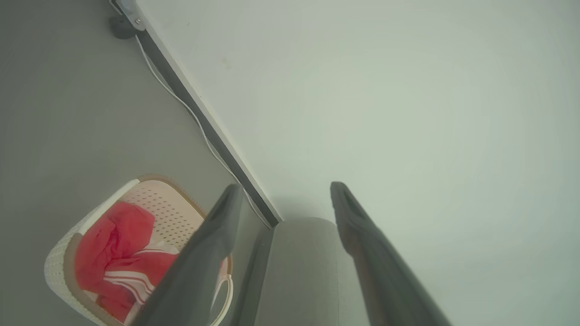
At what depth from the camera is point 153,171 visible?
1.891ft

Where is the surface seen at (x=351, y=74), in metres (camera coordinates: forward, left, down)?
(0.636, -0.172, -0.281)

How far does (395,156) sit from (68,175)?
2.849 ft

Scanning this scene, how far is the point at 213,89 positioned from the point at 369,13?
0.501 m

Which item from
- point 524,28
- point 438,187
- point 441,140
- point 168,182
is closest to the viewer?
point 168,182

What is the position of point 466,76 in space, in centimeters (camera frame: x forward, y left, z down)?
(59.1, -48.0, -26.3)

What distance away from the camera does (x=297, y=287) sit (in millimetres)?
619

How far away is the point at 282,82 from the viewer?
67.7 cm

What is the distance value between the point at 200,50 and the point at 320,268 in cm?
73.9

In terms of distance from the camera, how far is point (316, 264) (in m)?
0.661

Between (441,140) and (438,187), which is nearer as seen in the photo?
(441,140)

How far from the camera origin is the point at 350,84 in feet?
2.136

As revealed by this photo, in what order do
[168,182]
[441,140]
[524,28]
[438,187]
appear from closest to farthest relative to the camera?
1. [168,182]
2. [524,28]
3. [441,140]
4. [438,187]

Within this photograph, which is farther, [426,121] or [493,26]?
[426,121]

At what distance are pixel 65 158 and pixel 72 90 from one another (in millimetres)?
160

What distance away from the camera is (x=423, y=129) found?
0.696m

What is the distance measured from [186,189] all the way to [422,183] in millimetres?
807

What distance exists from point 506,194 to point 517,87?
38.7cm

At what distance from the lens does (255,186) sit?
3.065 ft

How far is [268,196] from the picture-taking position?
3.198 ft

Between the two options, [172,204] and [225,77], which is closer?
[172,204]

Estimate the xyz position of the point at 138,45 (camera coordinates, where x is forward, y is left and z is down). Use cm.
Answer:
(64.2, 45.8, -38.3)

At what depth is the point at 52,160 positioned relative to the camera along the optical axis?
0.388 metres
